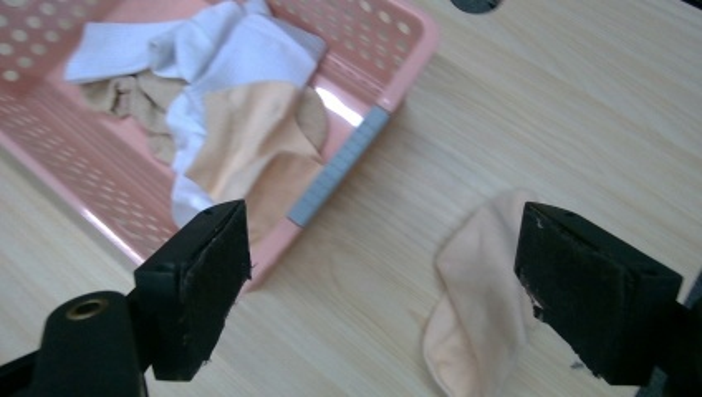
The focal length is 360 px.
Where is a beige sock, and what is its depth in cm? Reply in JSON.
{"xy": [257, 164], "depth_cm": 22.4}
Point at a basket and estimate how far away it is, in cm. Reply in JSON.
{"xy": [81, 148], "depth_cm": 28.9}
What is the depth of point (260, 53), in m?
0.278
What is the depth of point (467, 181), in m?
0.273
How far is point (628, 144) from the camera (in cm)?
27.5
